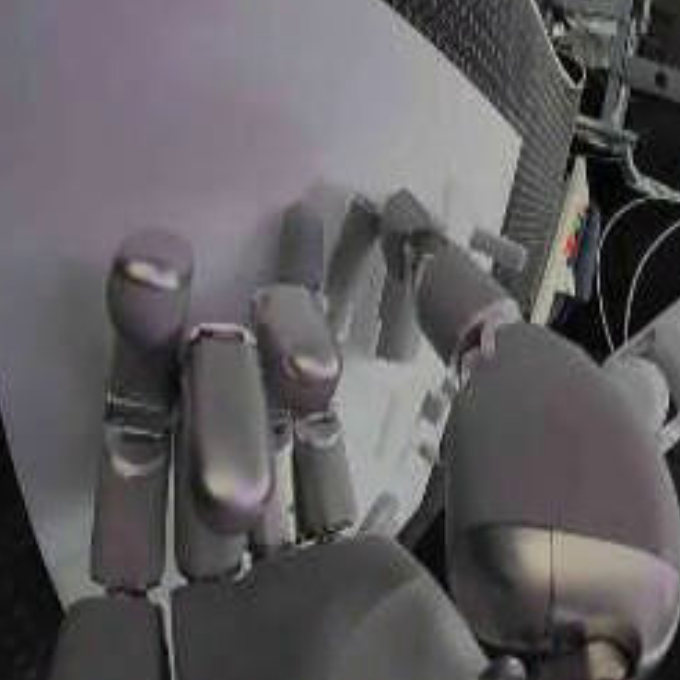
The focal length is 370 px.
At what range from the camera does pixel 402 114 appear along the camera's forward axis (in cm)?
16.2

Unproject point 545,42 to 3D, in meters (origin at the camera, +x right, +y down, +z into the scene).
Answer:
(0.213, -0.248, 0.299)

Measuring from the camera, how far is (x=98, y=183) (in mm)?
80

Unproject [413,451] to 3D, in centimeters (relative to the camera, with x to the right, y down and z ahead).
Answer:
(7.1, 8.8, 35.0)

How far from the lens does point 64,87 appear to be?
65 mm

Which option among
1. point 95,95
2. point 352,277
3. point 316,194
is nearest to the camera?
point 95,95

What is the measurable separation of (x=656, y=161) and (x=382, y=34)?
1.213 meters

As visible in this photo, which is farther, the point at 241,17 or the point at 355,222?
the point at 355,222

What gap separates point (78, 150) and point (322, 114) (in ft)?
0.278

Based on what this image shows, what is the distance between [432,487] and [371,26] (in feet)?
1.538

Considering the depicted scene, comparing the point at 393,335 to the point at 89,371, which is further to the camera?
the point at 393,335

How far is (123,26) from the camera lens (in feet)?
0.226

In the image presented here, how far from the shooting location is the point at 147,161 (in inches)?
3.46

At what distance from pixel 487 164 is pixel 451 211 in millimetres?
63

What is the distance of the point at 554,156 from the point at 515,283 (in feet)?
0.545

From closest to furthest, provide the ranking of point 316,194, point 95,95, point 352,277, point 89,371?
point 95,95
point 89,371
point 316,194
point 352,277

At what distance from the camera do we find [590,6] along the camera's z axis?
73.7cm

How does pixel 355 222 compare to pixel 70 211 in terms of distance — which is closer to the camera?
pixel 70 211

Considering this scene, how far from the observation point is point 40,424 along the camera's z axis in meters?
0.086

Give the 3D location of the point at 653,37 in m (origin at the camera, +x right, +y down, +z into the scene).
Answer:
(0.913, -0.706, 0.693)

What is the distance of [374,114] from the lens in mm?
148

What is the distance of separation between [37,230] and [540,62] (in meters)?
0.417

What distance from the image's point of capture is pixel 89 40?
65 mm
